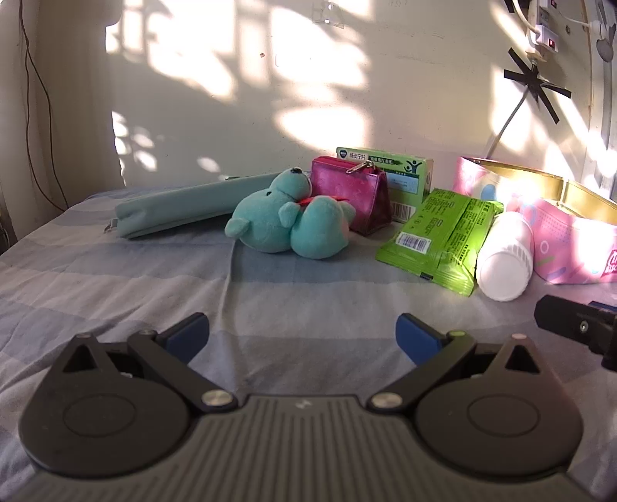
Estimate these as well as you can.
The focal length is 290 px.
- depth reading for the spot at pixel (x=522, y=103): 0.40 metres
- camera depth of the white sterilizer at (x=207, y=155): No white sterilizer in this image
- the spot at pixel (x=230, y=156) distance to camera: 0.48 metres
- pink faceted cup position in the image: Not visible
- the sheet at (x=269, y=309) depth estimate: 0.20 metres
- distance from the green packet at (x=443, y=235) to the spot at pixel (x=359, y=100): 0.31 metres
